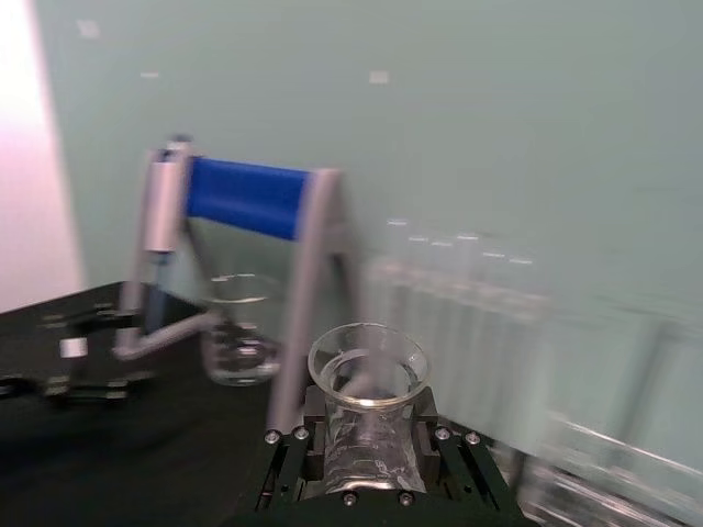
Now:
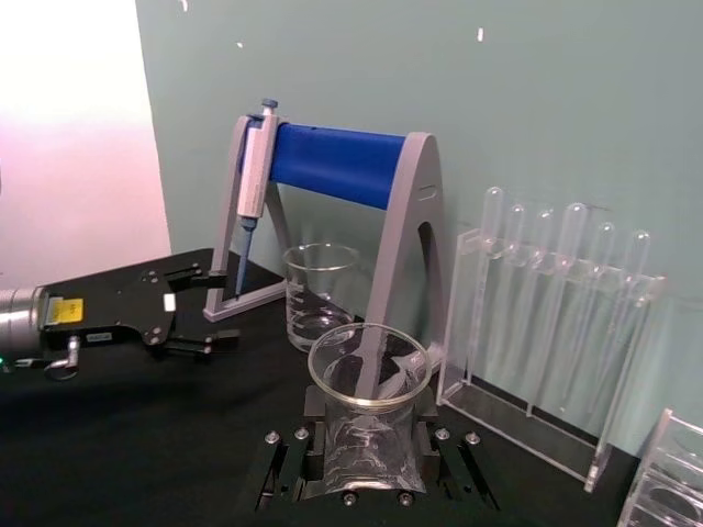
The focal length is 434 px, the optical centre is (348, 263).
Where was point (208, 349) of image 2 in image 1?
[121, 393]
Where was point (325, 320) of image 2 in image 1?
[246, 352]
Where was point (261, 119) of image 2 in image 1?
[174, 153]
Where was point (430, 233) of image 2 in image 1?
[344, 263]
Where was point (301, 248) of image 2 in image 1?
[223, 280]
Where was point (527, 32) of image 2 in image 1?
[422, 82]
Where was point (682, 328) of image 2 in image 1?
[563, 340]
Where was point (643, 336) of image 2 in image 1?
[533, 349]
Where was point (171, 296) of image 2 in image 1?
[78, 339]
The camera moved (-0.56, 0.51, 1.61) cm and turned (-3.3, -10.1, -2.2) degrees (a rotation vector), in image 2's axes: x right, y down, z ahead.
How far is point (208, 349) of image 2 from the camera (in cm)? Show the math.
Same point in image 1: (121, 393)
Lens distortion: small
Corrected for the turn = (121, 393) rotated by (3.3, 10.1, 2.2) degrees = (210, 351)
Parallax in x = 210 - 208 = 2 px, too small to triangulate
Estimated depth ≈ 35.5 cm
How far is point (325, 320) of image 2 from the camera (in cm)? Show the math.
Same point in image 1: (246, 352)
Lens distortion: small
Corrected for the turn = (246, 352) rotated by (3.3, 10.1, 2.2) degrees = (322, 322)
Parallax in x = 322 - 325 = -3 px, too small to triangulate
Estimated depth ≈ 52.1 cm
